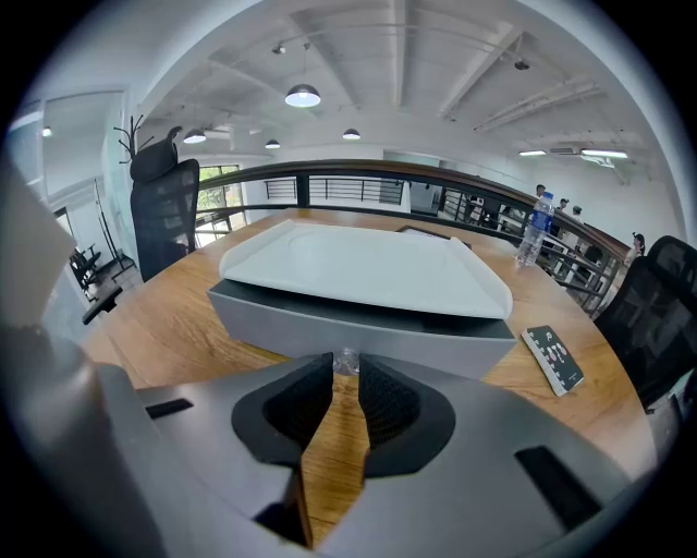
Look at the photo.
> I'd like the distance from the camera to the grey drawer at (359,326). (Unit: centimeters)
10.7
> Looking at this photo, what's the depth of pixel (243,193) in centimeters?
523.5
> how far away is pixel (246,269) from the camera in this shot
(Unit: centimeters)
13.4
